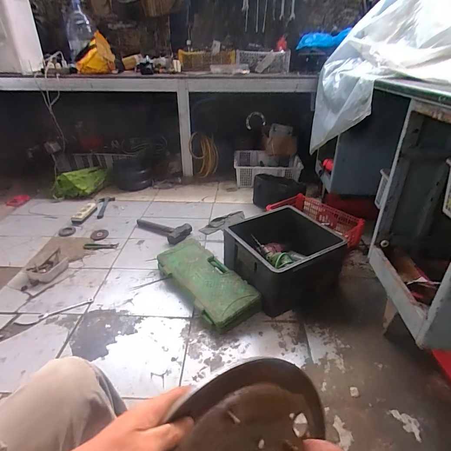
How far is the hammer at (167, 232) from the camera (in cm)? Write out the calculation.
Edge pixels: (137, 224), (192, 230)
Physical size parallel to the image plane ~ 30.4 cm
Apparent size = sqrt((192 - 137)**2 + (230 - 224)**2) = 55 px
Focal length ~ 300 px
Depth = focal length * physical size / apparent size = 300 * 30.4 / 55 = 165.8 cm
